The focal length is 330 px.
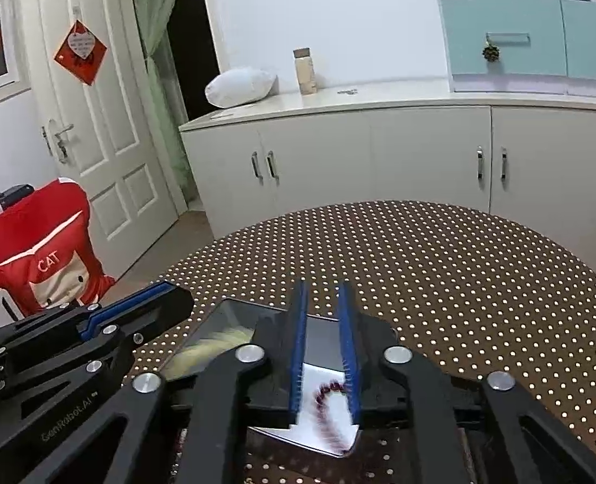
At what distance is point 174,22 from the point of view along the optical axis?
1.948 m

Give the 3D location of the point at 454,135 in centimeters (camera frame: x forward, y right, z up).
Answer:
(80.5, 42.5, 28.5)

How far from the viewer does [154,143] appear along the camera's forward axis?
212.5 cm

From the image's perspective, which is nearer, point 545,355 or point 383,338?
point 383,338

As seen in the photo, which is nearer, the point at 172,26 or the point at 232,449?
the point at 232,449

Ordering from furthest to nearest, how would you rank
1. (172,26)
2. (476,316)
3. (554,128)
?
1. (172,26)
2. (554,128)
3. (476,316)

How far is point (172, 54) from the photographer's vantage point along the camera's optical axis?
215.6 cm

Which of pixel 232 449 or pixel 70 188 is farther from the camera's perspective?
pixel 70 188

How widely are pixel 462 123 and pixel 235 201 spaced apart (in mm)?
890

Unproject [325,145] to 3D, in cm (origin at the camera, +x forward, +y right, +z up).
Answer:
(100.9, 8.3, 29.9)

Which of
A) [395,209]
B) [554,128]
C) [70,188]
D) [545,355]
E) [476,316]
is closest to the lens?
[545,355]

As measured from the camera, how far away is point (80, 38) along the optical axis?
4.450 feet

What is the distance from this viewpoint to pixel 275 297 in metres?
0.355

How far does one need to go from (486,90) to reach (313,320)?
0.899 meters

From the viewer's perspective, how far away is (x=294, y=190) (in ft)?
3.805

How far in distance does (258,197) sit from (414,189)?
1.905 feet

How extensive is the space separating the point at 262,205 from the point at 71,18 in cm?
160.5

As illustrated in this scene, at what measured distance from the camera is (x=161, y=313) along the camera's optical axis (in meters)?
0.148

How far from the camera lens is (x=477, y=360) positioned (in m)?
0.227

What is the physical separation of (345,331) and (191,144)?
4.275 ft

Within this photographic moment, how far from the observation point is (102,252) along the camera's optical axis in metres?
1.716

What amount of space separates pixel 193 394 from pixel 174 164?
246.4 centimetres

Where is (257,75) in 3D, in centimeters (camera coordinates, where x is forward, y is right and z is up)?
(134.4, -18.7, 72.8)
